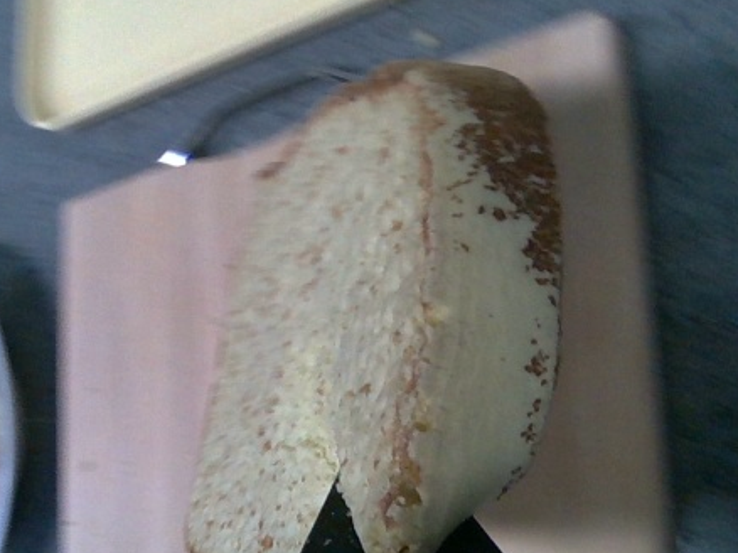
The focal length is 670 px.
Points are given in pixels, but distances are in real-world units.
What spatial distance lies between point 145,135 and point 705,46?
0.219 metres

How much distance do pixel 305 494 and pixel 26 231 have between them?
302mm

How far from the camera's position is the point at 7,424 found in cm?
30.2

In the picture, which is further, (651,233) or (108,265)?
(108,265)

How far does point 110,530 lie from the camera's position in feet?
0.829

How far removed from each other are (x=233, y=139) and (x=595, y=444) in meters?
0.173

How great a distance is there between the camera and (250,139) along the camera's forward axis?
0.258 m

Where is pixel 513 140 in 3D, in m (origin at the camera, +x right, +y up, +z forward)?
(0.018, 0.017, 0.089)

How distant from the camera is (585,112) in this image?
0.584ft

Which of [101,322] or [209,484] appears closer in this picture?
[209,484]

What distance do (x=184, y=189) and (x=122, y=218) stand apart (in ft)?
0.127

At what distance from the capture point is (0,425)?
0.991ft

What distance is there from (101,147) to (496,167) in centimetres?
27.8

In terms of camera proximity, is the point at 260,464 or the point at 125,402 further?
the point at 125,402

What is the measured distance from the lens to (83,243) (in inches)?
11.22

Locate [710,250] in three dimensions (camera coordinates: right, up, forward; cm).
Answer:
(8.1, 0.6, 16.8)

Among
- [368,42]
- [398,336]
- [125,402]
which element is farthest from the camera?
[125,402]

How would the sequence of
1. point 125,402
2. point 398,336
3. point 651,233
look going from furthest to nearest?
point 125,402 > point 651,233 > point 398,336

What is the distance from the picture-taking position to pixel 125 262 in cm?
26.5

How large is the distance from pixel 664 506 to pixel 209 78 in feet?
0.731

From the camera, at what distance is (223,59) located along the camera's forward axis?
0.263m

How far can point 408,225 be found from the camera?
0.083 m

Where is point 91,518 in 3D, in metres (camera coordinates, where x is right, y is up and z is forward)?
(-0.113, -0.099, 0.259)
